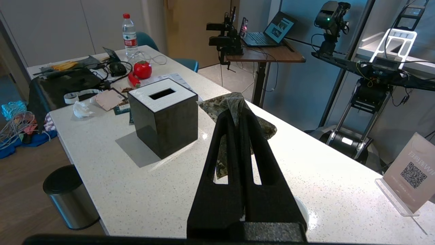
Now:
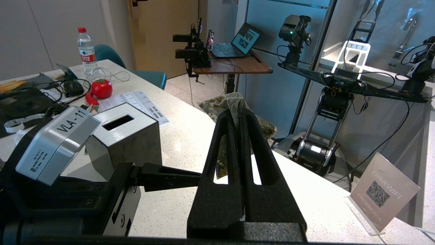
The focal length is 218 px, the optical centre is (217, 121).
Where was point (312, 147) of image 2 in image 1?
[343, 139]
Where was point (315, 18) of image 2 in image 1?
[355, 5]
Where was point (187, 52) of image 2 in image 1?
[220, 40]
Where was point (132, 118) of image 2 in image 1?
[173, 91]
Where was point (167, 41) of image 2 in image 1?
[200, 30]
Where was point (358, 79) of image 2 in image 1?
[399, 69]
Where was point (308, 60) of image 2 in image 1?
[344, 50]
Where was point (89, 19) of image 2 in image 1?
[129, 9]
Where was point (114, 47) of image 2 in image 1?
[150, 36]
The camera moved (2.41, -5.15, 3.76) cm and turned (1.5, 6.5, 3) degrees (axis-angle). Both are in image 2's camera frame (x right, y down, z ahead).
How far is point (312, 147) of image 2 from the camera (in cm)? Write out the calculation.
In image 1: (343, 139)
Lens distortion: small
With the camera's turn undone = (343, 139) rotated by (-1.5, -6.5, -3) degrees = (313, 138)
Shift in y = 138 - 147 = -9 px, too small to triangulate
Depth ~ 129.4 cm
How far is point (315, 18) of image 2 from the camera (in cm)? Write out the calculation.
In image 1: (355, 5)
Lens distortion: small
With the camera's turn undone = (355, 5) rotated by (-1.5, -6.5, -3) degrees = (316, 13)
Shift in y = 13 - 18 = -5 px, too small to triangulate
Depth ~ 136.9 cm
